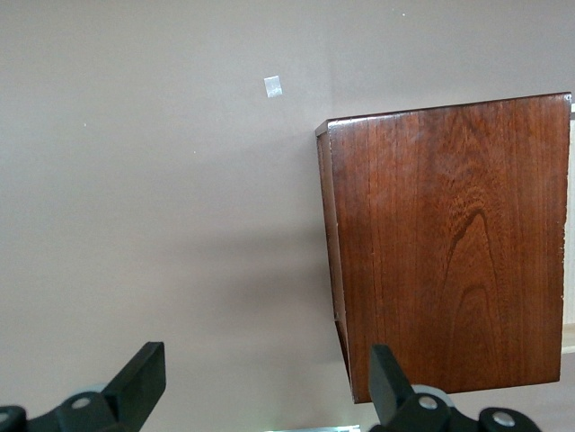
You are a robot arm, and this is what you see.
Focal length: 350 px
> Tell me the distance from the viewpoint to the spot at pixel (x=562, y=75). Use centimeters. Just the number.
55.1
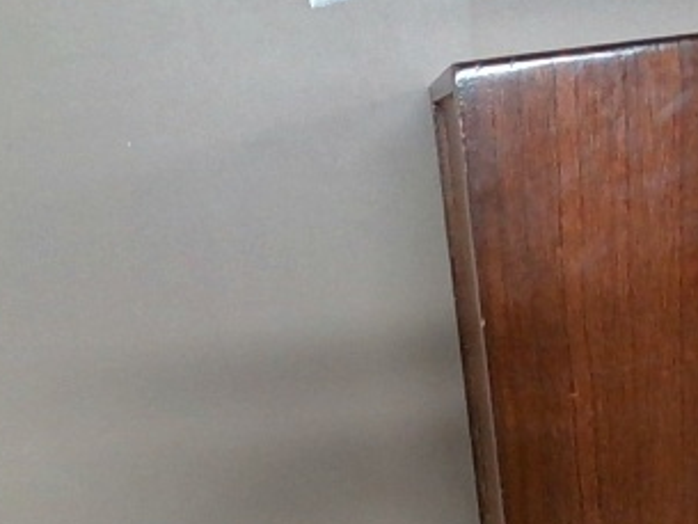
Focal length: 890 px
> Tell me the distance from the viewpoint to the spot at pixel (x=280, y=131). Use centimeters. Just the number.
58.5
